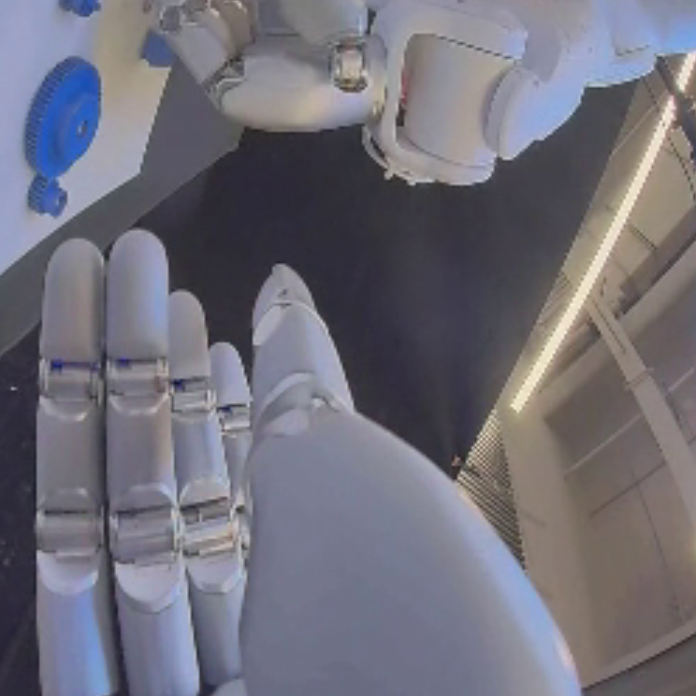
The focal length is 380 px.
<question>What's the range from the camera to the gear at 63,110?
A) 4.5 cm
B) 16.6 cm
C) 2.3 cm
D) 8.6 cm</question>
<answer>B</answer>
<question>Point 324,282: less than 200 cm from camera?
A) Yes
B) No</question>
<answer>A</answer>
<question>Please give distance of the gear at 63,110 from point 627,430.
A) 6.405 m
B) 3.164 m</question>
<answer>B</answer>
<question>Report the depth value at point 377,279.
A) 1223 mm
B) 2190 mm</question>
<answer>A</answer>
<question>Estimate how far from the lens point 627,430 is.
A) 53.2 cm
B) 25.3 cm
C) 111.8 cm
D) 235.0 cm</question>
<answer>D</answer>
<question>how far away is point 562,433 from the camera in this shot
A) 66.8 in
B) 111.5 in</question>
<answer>B</answer>
